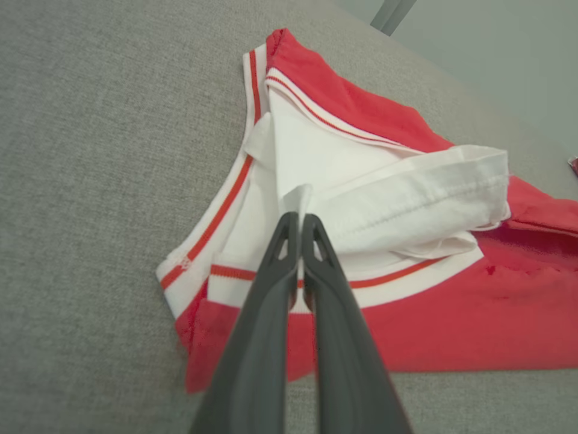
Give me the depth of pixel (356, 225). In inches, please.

5.0in

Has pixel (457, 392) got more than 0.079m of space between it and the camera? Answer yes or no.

Yes

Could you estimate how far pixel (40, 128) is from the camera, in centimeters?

11.0cm

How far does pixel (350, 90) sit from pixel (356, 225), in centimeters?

10.4cm

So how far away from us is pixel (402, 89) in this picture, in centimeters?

25.6cm

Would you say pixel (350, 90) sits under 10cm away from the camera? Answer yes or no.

No

